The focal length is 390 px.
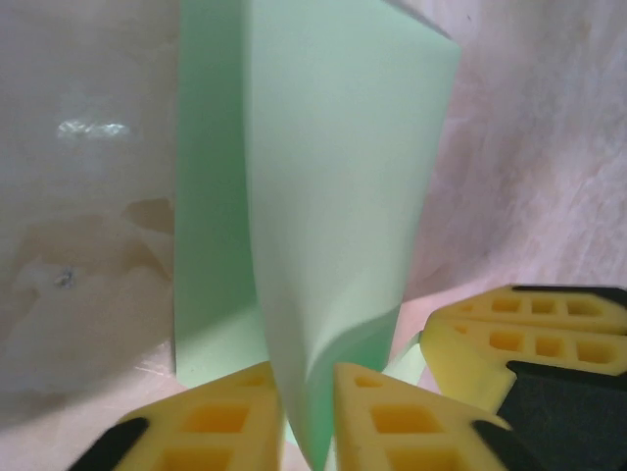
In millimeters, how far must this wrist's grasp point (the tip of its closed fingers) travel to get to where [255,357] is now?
29

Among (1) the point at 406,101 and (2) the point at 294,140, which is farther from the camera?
(1) the point at 406,101

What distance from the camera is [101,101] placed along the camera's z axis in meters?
0.073

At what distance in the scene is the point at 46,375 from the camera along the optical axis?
0.266 feet

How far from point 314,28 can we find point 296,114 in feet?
0.069

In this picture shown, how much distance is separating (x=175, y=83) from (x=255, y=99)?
0.063 feet

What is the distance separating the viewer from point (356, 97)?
4.35 inches

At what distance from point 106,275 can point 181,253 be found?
0.056ft

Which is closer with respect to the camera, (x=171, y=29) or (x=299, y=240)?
(x=171, y=29)

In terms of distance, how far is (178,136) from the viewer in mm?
84

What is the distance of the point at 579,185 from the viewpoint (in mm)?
263

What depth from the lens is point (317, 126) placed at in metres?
0.105

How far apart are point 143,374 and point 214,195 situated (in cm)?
4.8

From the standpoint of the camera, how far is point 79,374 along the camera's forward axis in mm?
86

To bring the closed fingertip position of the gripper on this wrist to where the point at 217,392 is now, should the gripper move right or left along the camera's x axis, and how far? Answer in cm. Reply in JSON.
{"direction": "left", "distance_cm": 1.8}

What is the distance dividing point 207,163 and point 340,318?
0.075 m

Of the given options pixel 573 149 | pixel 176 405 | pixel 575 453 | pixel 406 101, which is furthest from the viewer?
pixel 573 149

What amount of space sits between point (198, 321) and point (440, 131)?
107 mm

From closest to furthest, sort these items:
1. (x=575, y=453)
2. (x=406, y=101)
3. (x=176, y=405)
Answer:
1. (x=176, y=405)
2. (x=575, y=453)
3. (x=406, y=101)

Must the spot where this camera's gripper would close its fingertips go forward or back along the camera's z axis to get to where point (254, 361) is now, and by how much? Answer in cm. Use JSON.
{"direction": "forward", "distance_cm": 2.4}

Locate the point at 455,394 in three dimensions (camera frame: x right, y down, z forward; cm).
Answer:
(4.3, 4.5, 11.1)

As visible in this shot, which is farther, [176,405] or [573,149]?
[573,149]

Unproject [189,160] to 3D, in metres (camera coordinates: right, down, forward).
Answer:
(-0.026, -0.018, 0.086)

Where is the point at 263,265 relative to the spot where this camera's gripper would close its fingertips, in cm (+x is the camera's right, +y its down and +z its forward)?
(-1.3, -2.7, 1.4)

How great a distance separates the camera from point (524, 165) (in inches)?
7.77

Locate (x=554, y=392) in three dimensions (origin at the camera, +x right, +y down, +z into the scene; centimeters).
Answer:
(5.9, 3.6, 9.0)

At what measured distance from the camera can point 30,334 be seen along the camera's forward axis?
0.077 meters
